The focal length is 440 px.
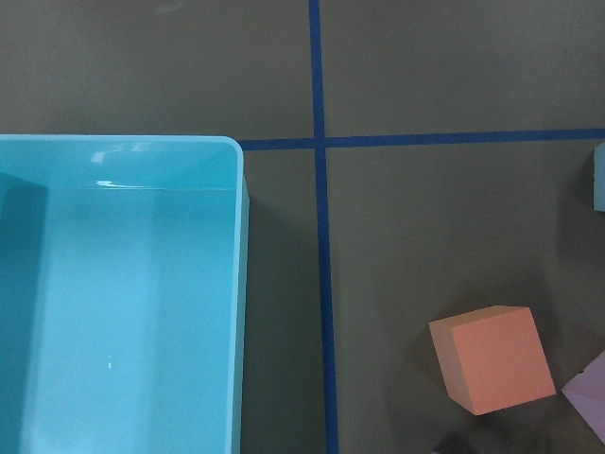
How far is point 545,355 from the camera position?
370 millimetres

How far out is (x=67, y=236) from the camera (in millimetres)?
381

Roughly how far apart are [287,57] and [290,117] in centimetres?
6.1

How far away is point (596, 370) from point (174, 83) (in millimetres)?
442

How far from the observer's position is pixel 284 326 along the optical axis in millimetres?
376

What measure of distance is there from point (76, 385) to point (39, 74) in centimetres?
28.8

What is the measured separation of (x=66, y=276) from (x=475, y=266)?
35.4 cm

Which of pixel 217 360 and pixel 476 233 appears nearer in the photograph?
pixel 217 360

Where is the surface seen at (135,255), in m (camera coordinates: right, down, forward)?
(-0.144, 0.023, 0.379)

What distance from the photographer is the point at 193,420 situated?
356 millimetres

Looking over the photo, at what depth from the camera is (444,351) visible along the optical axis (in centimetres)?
33.8

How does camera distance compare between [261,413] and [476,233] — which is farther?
[476,233]

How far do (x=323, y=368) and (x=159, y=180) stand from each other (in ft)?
0.696

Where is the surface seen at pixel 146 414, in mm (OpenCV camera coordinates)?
(-126, 151, 356)

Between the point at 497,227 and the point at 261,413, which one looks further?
the point at 497,227

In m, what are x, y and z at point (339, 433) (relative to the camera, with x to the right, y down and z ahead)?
(0.031, 0.168, 0.361)

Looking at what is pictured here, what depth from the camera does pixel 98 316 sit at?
370 mm

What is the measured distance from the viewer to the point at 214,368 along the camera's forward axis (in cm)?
36.3

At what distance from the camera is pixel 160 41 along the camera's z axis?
421 mm

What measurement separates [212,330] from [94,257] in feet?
0.396

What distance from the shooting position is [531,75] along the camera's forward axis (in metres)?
0.414
